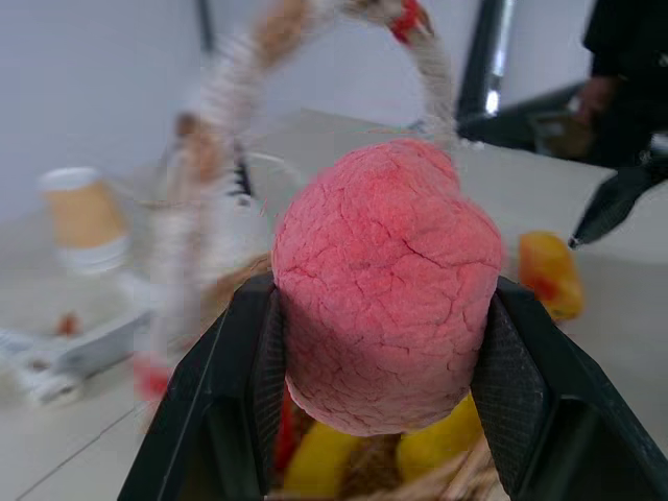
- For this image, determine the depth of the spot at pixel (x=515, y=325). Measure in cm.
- Around 7.1 centimetres.
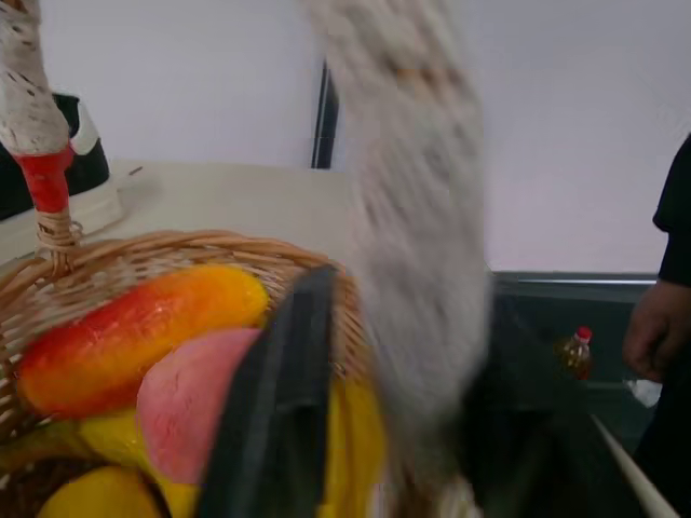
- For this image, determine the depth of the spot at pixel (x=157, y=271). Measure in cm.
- Around 23.2 centimetres.
